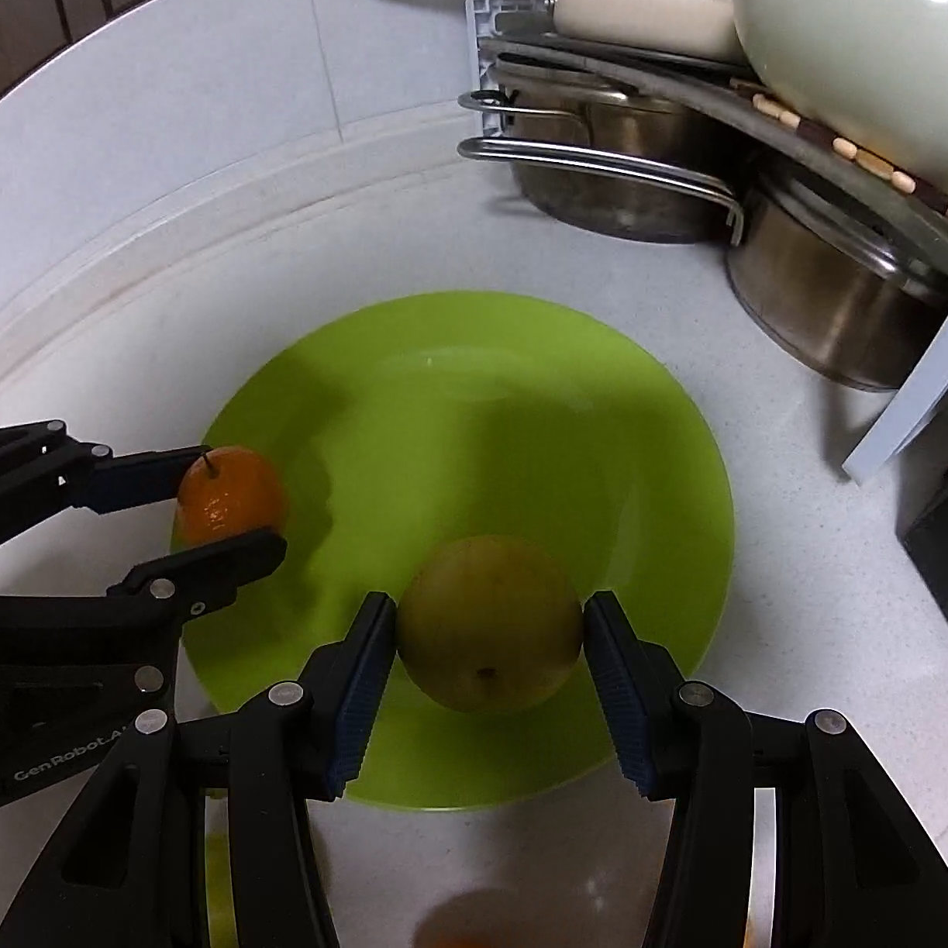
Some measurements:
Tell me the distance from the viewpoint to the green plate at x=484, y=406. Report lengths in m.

0.206 m

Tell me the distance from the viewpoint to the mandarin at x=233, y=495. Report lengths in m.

0.140 m

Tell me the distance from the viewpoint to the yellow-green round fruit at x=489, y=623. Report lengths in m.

0.098 m

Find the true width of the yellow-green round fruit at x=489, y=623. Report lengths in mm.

43 mm

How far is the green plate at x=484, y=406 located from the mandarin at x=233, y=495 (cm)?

11.1 cm

